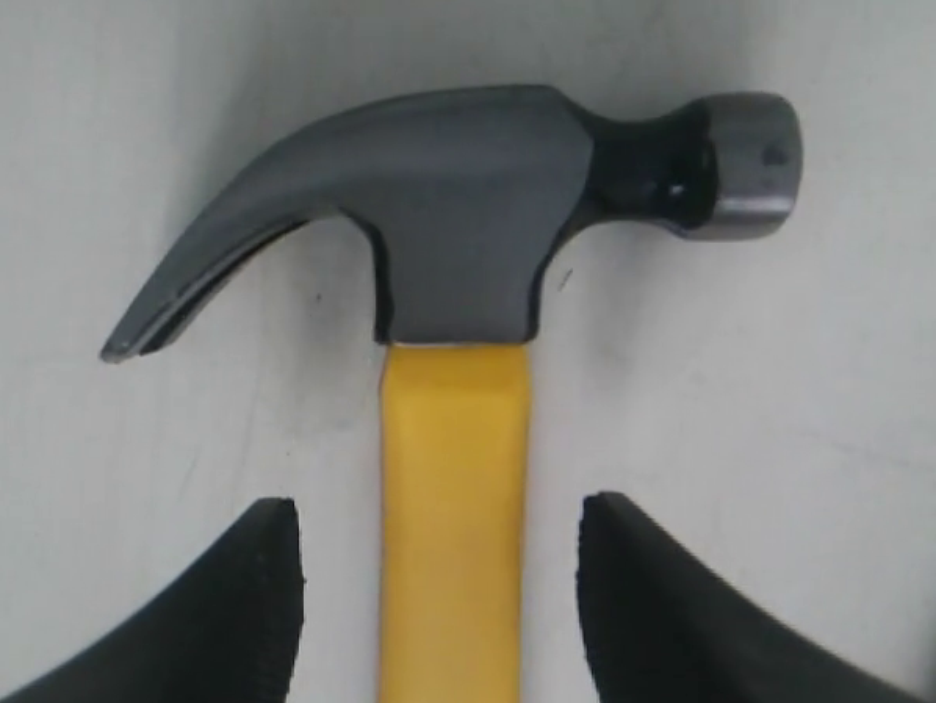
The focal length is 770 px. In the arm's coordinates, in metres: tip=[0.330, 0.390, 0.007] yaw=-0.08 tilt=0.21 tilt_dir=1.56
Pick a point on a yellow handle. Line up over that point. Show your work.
Yellow handle: at (454, 464)
Where the gripper would land: (441, 542)
Gap right in the picture ≈ 0.002 m
Gap up in the picture ≈ 0.013 m
Picture right, in the arm's axes = (cos(yaw), sin(yaw)) = (cos(-0.08), sin(-0.08)) = (0.997, -0.080)
Picture up, in the arm's axes = (-sin(yaw), cos(yaw)) = (0.080, 0.997)
Move = gap right × picture right + gap up × picture up = 0.002 × (0.997, -0.080) + 0.013 × (0.080, 0.997) = (0.003, 0.013) m
New position = tip + move = (0.330, 0.390) + (0.003, 0.013) = (0.333, 0.403) m
Length of the move = √(0.003² + 0.013²) = 0.013 m
Lined up to begin with (within 0.02 m)? 0.013 < 0.02, so yes
